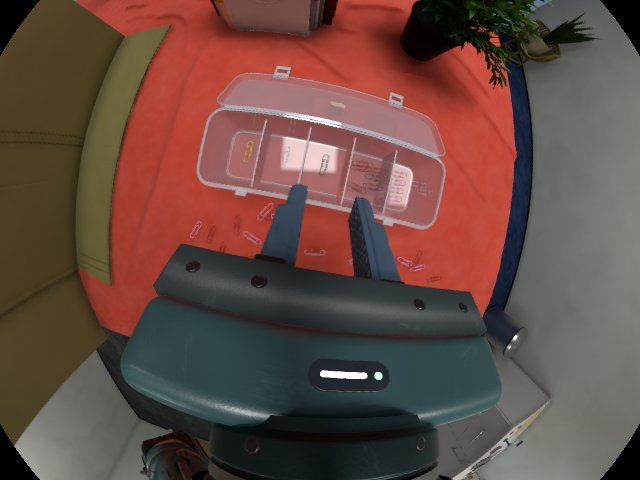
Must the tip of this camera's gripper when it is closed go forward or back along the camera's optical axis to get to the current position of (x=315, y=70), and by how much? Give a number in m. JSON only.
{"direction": "forward", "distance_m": 0.086}

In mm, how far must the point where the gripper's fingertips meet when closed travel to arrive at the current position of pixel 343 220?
140

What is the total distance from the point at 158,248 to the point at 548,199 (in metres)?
1.934

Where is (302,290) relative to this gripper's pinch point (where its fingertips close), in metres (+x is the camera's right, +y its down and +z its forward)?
(-0.011, 0.039, -0.090)

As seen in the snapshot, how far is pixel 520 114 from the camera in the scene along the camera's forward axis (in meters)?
0.948

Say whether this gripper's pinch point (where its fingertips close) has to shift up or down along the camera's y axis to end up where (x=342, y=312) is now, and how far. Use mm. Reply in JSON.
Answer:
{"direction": "down", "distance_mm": 45}

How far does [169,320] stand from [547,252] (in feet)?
5.935

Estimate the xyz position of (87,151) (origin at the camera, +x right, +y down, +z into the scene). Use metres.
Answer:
(-0.421, -0.160, 0.219)

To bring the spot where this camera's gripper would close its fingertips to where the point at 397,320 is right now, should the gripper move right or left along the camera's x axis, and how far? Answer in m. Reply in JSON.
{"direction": "right", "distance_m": 0.016}

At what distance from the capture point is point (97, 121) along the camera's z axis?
0.209 meters

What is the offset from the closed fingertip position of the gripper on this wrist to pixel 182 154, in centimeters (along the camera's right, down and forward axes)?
(-19.0, -8.9, 9.2)

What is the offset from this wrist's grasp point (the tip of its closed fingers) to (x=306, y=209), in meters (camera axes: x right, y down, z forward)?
(-0.023, -0.014, 0.131)

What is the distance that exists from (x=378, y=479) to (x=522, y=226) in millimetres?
1858

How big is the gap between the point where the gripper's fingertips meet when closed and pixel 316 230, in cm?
14.0

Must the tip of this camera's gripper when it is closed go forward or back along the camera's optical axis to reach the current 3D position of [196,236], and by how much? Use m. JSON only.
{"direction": "forward", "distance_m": 0.128}

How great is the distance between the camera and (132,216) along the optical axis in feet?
0.860

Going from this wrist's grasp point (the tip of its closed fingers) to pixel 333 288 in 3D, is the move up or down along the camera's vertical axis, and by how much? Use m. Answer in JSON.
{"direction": "down", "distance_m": 0.039}

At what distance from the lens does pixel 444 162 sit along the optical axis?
27.7 centimetres

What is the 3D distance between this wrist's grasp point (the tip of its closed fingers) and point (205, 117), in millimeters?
228

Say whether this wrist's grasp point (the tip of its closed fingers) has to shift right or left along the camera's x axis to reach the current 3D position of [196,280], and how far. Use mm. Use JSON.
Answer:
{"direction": "left", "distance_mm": 40}
